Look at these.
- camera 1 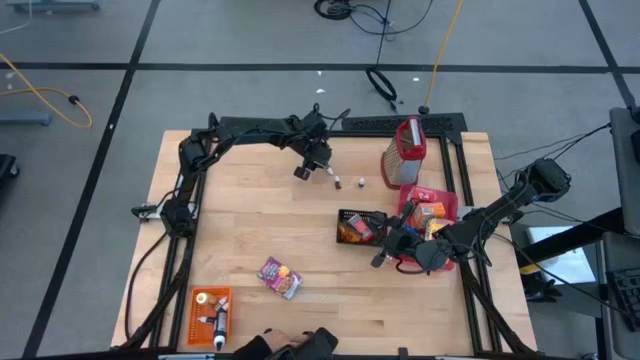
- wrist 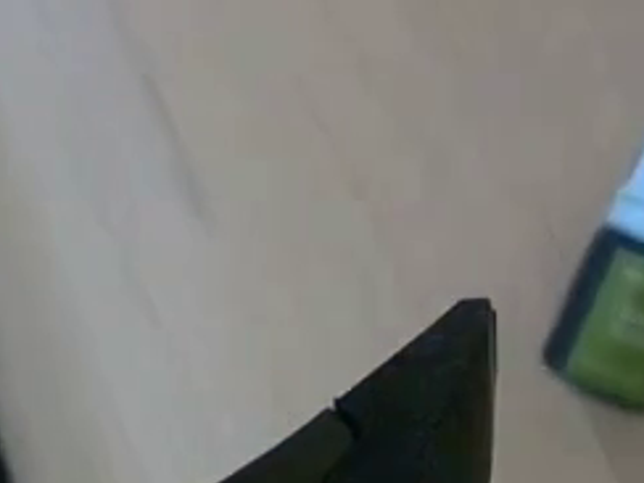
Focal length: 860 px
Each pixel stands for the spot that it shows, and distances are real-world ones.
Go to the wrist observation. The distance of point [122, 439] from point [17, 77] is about 81 millimetres.
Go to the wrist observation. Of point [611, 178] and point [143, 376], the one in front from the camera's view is point [611, 178].
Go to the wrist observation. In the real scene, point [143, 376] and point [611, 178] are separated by 97 millimetres, point to point.
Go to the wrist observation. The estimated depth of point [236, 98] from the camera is 172 millimetres.
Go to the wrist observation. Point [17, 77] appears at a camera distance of 201 millimetres.
